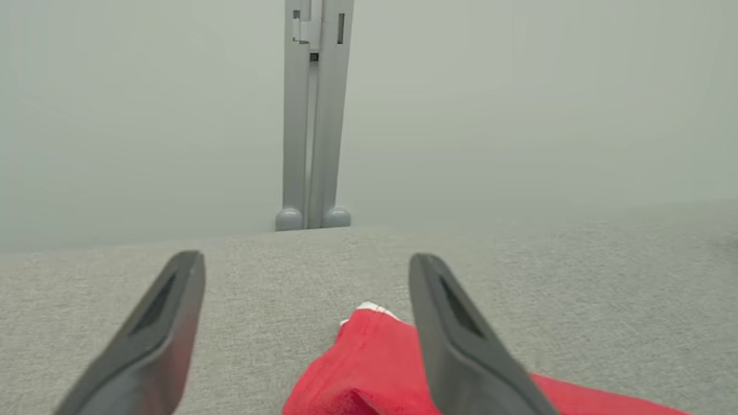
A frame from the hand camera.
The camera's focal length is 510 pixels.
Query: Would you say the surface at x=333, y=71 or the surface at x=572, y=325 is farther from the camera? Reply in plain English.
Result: The surface at x=333, y=71 lies farther out.
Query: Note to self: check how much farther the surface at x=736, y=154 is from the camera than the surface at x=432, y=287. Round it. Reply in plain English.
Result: Close to 84 cm.
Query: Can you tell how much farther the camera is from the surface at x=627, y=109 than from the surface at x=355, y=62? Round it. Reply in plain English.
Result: About 16 cm further away.
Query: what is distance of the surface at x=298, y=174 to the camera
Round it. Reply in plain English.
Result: 70 cm from the camera.
